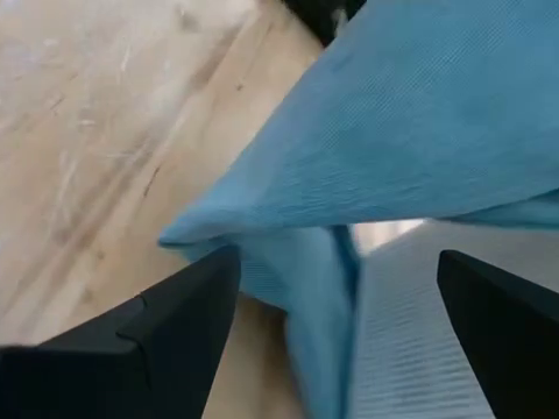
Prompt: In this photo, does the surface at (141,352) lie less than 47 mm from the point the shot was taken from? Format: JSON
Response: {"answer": false}

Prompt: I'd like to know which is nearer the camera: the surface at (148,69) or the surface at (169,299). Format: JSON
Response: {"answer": "surface at (169,299)"}

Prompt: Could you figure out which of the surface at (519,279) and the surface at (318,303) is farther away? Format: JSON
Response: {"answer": "surface at (318,303)"}

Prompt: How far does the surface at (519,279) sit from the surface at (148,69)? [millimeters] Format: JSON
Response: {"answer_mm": 190}

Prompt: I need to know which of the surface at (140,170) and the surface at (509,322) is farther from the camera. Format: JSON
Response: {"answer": "surface at (140,170)"}

